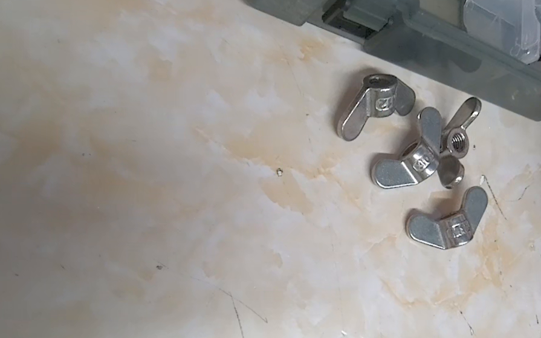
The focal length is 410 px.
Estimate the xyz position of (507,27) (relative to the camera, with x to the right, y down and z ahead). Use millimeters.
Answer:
(136, -76, 219)

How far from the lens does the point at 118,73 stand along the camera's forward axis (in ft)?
0.593

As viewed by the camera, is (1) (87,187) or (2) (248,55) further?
(2) (248,55)

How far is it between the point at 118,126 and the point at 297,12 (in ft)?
0.302

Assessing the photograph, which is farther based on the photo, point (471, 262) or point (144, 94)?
point (471, 262)

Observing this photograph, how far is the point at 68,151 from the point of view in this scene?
0.170 meters

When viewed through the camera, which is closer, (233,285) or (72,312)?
(72,312)

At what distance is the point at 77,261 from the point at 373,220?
0.136m

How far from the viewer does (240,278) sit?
0.184 m

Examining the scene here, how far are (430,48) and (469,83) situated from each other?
5.1 cm

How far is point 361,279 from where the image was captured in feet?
0.674

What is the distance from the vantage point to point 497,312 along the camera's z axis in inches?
9.33

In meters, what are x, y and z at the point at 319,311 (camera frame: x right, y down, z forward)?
(0.025, 0.066, 0.195)

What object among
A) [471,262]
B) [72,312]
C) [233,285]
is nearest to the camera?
[72,312]

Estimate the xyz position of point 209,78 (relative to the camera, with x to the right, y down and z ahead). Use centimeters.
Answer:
(-2.5, -3.7, 19.4)

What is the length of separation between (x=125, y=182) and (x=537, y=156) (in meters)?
0.272

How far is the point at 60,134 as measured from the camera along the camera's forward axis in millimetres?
170

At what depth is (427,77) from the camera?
235mm

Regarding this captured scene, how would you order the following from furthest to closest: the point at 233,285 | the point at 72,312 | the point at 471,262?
the point at 471,262 → the point at 233,285 → the point at 72,312

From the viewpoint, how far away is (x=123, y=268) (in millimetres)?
169

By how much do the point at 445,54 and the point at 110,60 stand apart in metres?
0.156

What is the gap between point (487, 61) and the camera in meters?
0.201

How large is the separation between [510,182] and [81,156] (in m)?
0.253
